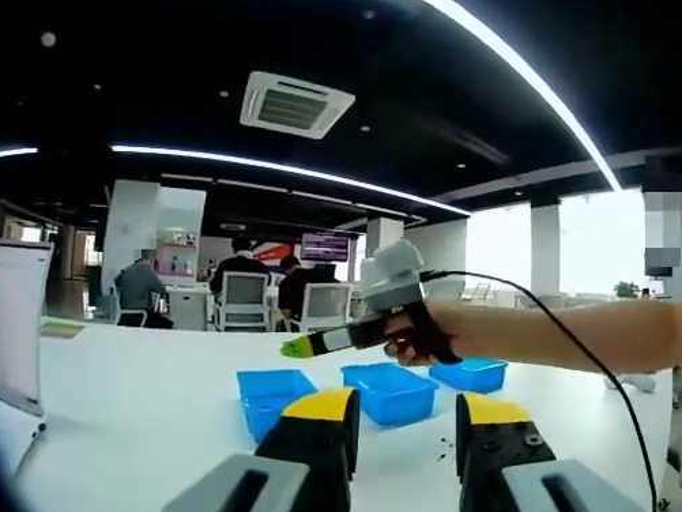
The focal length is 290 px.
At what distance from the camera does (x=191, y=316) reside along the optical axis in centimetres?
278.7

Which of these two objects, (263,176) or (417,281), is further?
(263,176)

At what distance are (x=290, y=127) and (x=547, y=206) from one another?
4.279m

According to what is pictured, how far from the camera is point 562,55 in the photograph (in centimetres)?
133.9

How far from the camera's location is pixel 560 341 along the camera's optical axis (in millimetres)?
210

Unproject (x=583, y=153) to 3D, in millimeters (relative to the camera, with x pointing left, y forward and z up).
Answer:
(-3186, 2678, 1478)

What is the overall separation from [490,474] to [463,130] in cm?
346.3

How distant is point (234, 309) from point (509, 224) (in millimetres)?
4551

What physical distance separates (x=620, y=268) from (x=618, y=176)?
1.466 m

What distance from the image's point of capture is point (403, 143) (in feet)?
11.029

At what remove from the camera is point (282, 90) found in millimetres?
2136

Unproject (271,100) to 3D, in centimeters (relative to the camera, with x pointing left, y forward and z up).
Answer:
(68.4, 226.9, 138.1)

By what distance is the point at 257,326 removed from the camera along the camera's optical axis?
8.745ft

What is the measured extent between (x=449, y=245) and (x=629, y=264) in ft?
11.004

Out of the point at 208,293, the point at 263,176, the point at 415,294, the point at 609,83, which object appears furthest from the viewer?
the point at 263,176

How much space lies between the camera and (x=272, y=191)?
5.027 meters

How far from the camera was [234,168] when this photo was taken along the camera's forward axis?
14.477ft

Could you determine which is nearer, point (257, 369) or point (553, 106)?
point (257, 369)

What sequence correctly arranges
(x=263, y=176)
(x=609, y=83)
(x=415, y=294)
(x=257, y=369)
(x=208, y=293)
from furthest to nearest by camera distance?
(x=263, y=176)
(x=208, y=293)
(x=609, y=83)
(x=257, y=369)
(x=415, y=294)

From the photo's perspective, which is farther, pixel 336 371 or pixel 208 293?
pixel 208 293

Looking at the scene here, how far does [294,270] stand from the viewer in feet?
8.328

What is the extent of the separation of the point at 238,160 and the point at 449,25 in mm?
3151

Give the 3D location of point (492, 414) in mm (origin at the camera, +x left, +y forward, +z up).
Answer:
(-47, 74, -52)
